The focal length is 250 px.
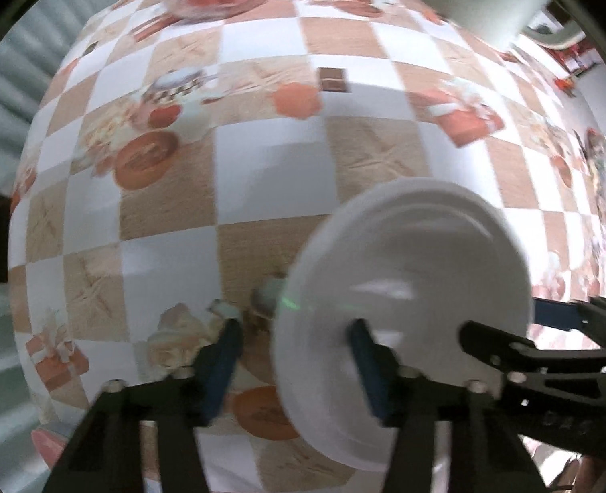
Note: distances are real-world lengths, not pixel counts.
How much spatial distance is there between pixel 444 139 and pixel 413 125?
0.080 feet

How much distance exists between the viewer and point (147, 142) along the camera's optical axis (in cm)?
12.3

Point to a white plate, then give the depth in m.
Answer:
(412,294), 0.119 m

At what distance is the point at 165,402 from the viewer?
57mm

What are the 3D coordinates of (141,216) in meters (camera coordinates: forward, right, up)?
(0.118, -0.090, 0.018)

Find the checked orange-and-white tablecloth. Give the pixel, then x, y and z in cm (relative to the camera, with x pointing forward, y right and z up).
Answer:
(260, 178), at (12.3, -2.1, 3.5)

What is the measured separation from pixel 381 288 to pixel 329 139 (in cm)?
8.4

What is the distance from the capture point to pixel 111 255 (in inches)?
4.49

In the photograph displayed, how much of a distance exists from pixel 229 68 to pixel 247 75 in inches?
0.63

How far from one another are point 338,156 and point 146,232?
0.369 ft

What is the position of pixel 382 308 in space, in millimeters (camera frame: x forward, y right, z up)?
(118, 40, -31)

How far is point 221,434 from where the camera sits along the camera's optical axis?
107 millimetres

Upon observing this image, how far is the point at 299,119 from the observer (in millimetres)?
128

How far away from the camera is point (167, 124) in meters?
0.12

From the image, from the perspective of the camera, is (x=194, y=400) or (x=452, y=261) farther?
(x=452, y=261)

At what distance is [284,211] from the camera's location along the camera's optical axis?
122mm

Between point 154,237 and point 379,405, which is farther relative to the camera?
point 154,237

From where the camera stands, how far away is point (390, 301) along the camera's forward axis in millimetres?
119

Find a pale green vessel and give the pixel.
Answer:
(493, 12)
